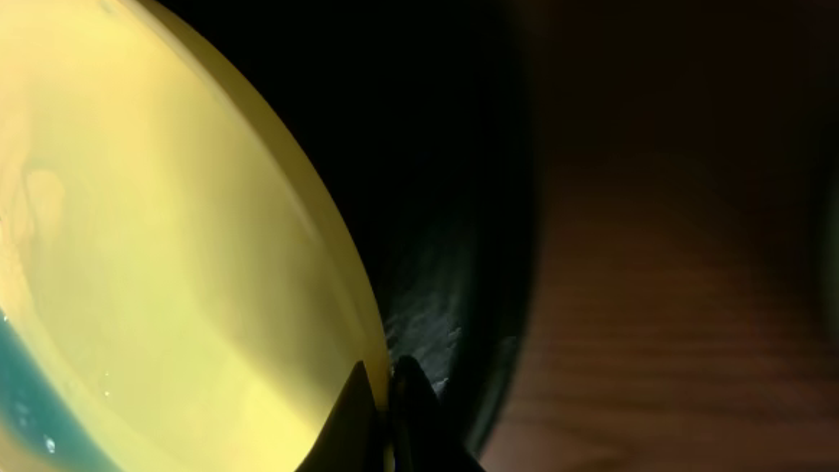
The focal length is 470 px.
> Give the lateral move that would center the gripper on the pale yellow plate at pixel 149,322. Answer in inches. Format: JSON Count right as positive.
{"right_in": -2.1}
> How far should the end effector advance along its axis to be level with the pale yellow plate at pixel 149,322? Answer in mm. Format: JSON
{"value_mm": 18}
